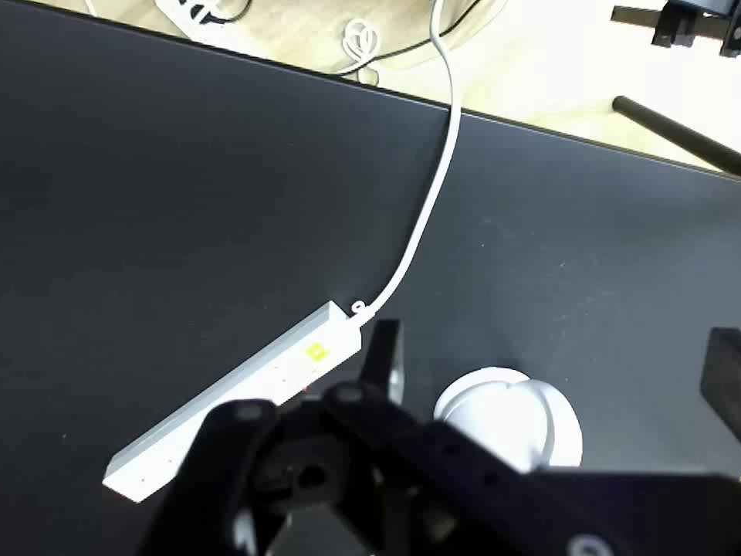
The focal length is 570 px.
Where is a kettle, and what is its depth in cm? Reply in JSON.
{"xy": [498, 422], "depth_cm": 63.2}
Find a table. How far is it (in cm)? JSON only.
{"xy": [610, 254], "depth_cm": 63.9}
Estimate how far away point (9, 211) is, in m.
0.496
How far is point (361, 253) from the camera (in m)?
0.581
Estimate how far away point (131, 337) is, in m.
0.579
